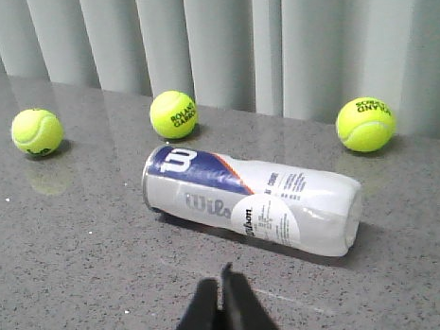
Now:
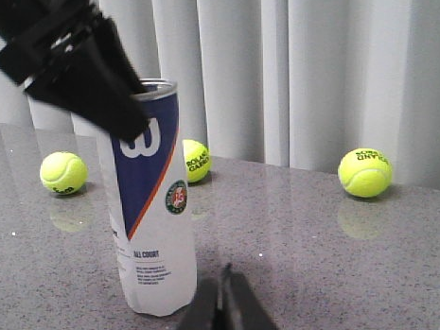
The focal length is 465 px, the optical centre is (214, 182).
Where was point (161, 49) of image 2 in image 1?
out of view
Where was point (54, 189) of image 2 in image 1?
[28, 151]
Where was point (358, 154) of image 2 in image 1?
[358, 105]
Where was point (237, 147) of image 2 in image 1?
[225, 94]
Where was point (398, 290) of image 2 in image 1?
[402, 264]
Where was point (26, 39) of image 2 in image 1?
moved
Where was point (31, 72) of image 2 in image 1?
moved
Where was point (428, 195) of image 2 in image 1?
[432, 147]
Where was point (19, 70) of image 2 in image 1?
moved
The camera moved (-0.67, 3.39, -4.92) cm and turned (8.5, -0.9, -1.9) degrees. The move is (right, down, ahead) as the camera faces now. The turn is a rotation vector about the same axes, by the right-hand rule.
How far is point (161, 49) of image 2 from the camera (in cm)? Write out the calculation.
In image 1: out of view, so can't triangulate
Estimated depth ≈ 78.9 cm
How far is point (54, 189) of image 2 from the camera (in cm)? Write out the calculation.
In image 1: (28, 151)
Lens distortion: small
With the camera's turn undone = (28, 151) rotated by (-8.5, 0.9, 1.9) degrees = (36, 214)
Parallax in y = 214 − 189 = 25 px
Pixels from centre = 214 − 182 = 32 px
Depth = (focal length × move down − pixels from centre × move ahead) ÷ parallax = (465 × 3.39 − 32 × (-4.92)) ÷ 25 = (1576.35 − (-157.44)) ÷ 25 = 1733.79 ÷ 25 = 69.4 cm
